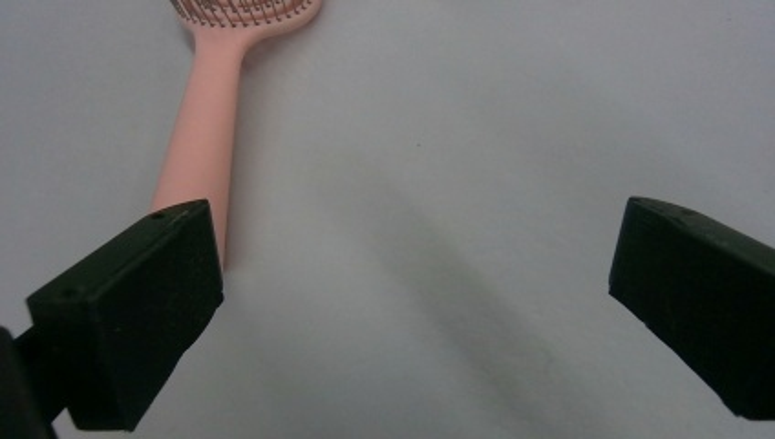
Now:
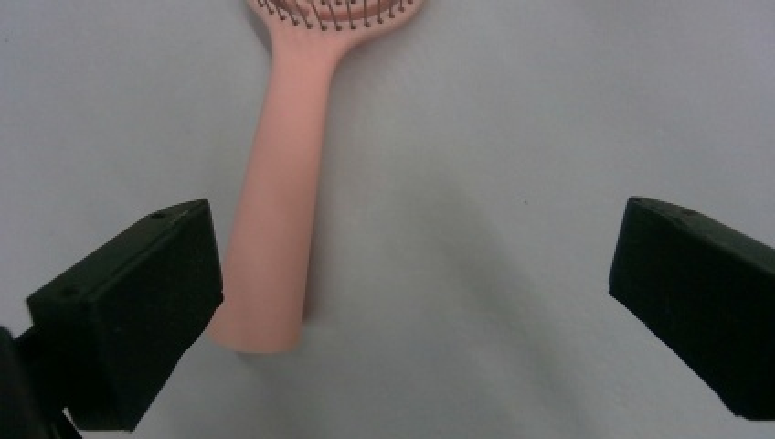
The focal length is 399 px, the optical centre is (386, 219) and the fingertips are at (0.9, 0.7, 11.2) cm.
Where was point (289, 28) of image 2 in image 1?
[208, 29]
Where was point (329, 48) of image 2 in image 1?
[239, 39]
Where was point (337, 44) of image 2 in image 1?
[245, 36]
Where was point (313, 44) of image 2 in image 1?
[226, 37]
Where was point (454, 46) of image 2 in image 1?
[346, 39]
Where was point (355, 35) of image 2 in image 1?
[260, 30]
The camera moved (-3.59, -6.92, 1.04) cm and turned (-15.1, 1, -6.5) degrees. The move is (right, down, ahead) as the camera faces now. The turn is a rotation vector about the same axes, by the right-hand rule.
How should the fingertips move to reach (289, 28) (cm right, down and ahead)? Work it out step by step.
Same point in image 1: (208, 29)
Lens distortion: small
Corrected for the turn = (208, 29) rotated by (15.1, -1, 6.5) degrees = (197, -150)
Disparity in y = -150 - 28 = -178 px
Pixels from centre = -150 - 219 = -369 px
Depth = (focal length * move down - pixels from centre * move ahead) / disparity = (399 * (-6.92) - (-369) * 1.04) / (-178) = (-2761.08 - (-383.76)) / (-178) = -2377.32 / (-178) = 13.4 cm
Right of the camera = (x - centre x) * depth / focal length = (289 - 386) * 13.4 / 399 = -3.3 cm
Down from the camera = (y - centre y) * depth / focal length = (28 - 219) * 13.4 / 399 = -6.4 cm
From the fingertips = (right, down, depth) - fingertips = (-3.3, -6.4, 13.4) - (0.9, 0.7, 11.2) = (-4.2, -7.1, 2.2) cm
Between the fingers? no
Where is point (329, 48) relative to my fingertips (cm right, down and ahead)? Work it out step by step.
Same point in image 1: (239, 39)
Lens distortion: small
Corrected for the turn = (239, 39) rotated by (15.1, -1, 6.5) degrees = (235, -131)
Disparity in y = -131 - 48 = -179 px
Pixels from centre = -131 - 219 = -350 px
Depth = (focal length * move down - pixels from centre * move ahead) / disparity = (399 * (-6.92) - (-350) * 1.04) / (-179) = (-2761.08 - (-364)) / (-179) = -2397.08 / (-179) = 13.4 cm
Right of the camera = (x - centre x) * depth / focal length = (329 - 386) * 13.4 / 399 = -1.9 cm
Down from the camera = (y - centre y) * depth / focal length = (48 - 219) * 13.4 / 399 = -5.7 cm
From the fingertips = (right, down, depth) - fingertips = (-1.9, -5.7, 13.4) - (0.9, 0.7, 11.2) = (-2.8, -6.4, 2.2) cm
Between the fingers? no
